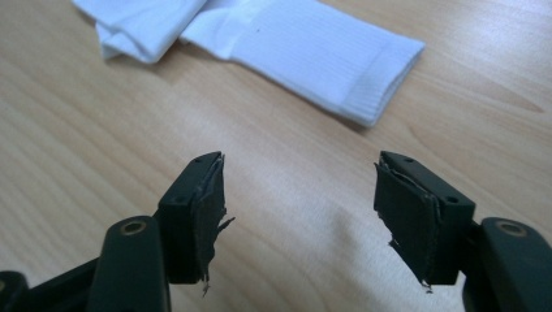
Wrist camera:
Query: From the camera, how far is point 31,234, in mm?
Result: 151 millimetres.
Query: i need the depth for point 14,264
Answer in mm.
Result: 145 millimetres.
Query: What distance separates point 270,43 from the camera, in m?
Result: 0.186 metres.
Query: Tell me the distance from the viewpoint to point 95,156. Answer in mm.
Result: 166 millimetres.
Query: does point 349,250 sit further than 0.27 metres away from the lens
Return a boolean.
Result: False
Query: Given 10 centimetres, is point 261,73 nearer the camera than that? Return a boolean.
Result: False
